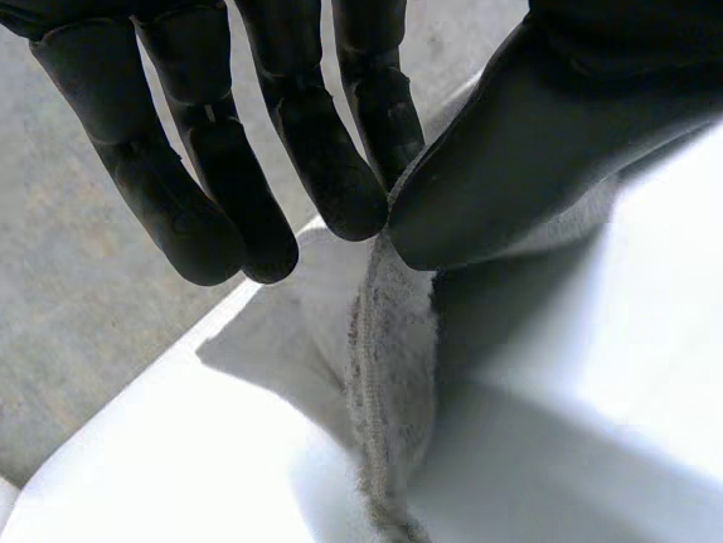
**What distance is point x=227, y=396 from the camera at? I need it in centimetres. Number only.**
34.9

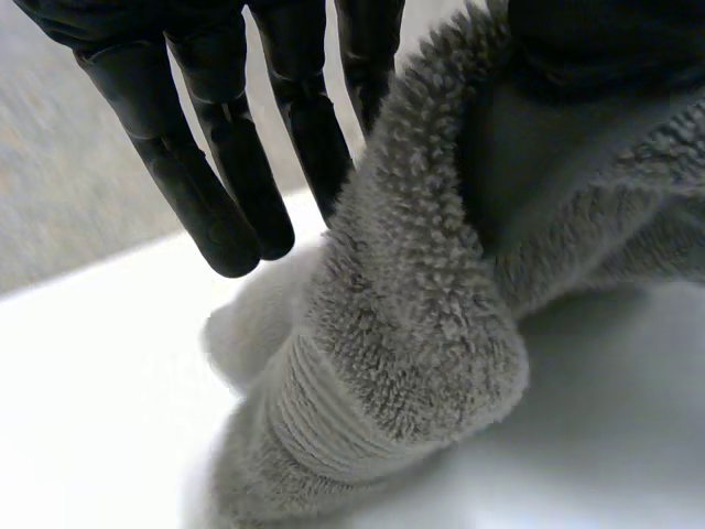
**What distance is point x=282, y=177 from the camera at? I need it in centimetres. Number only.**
74.9

